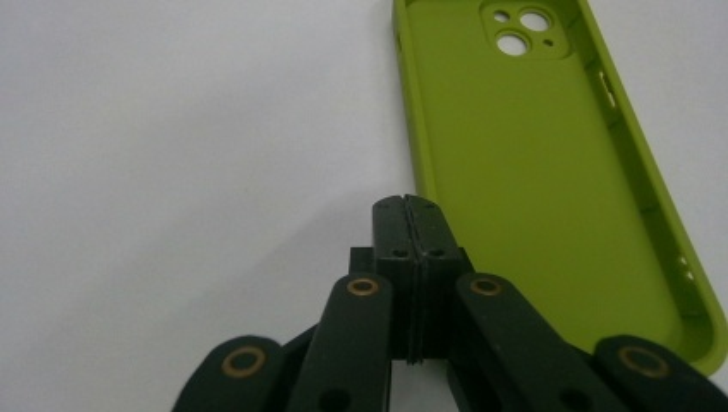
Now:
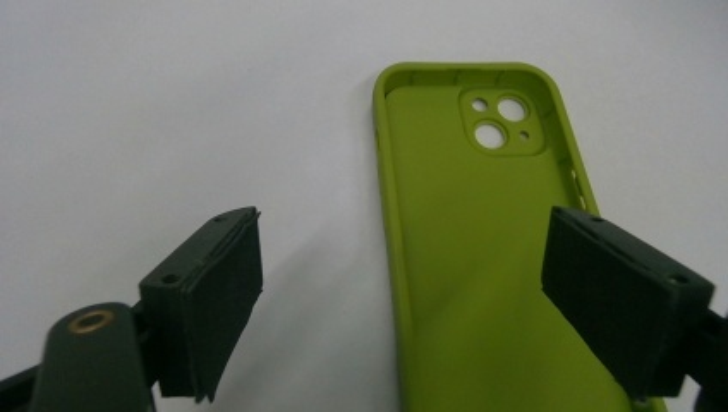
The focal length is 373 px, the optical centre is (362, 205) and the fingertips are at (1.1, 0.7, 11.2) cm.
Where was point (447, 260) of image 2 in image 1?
[472, 153]
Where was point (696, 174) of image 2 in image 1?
out of view
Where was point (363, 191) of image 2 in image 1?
[384, 93]
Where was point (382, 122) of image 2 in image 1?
[403, 26]
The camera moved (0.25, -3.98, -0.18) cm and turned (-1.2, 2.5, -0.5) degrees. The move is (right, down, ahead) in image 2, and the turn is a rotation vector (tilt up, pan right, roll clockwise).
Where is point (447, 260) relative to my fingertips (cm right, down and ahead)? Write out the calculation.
In image 1: (472, 153)
Lens distortion: small
Corrected for the turn = (472, 153) rotated by (1.2, -2.5, 0.5) degrees = (455, 147)
Parallax in y = 147 - 260 = -113 px
Pixels from centre = 147 - 205 = -58 px
Depth = (focal length × move down - pixels from centre × move ahead) / parallax = (373 × (-3.98) - (-58) × (-0.18)) / (-113) = (-1484.54 - 10.44) / (-113) = -1494.98 / (-113) = 13.2 cm
Right of the camera = (x - centre x) × depth / focal length = (447 - 362) × 13.2 / 373 = 3.0 cm
Down from the camera = (y - centre y) × depth / focal length = (260 - 205) × 13.2 / 373 = 1.9 cm
Offset = (right, down, depth) - fingertips = (3.0, 1.9, 13.2) - (1.1, 0.7, 11.2) = (1.9, 1.2, 2.0) cm
Between the fingers? no
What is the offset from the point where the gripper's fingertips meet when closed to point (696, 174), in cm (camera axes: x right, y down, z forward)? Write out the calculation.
In image 1: out of view, so can't triangulate
Estimated depth ≈ 15.5 cm
Right of the camera = (x - centre x) × depth / focal length = (696 - 362) × 15.5 / 373 = 13.9 cm
Down from the camera = (y - centre y) × depth / focal length = (174 - 205) × 15.5 / 373 = -1.3 cm
Offset = (right, down, depth) - fingertips = (13.9, -1.3, 15.5) - (1.1, 0.7, 11.2) = (12.8, -2.0, 4.3) cm
Between the fingers? no
